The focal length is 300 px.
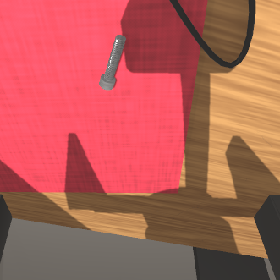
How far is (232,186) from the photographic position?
273 mm

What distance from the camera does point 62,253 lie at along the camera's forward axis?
2.514m

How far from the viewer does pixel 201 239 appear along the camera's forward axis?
0.354 meters

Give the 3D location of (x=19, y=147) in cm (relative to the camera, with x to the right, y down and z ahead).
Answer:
(-9.6, 0.6, 23.0)

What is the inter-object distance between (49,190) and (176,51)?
180 millimetres

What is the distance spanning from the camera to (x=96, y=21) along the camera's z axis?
0.156m

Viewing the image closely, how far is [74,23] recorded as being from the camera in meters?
0.156

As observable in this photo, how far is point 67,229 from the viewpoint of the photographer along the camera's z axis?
2.186m

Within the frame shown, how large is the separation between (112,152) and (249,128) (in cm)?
10.4

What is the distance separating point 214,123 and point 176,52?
0.067m

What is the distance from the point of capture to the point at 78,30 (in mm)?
159

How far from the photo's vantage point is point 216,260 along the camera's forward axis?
1450 mm

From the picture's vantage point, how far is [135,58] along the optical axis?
17.3cm

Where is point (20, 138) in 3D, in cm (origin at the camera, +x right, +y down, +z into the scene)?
(-9.2, -0.1, 22.2)

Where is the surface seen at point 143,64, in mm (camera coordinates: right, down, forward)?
(2, -45, 176)

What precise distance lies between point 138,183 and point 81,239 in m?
2.226
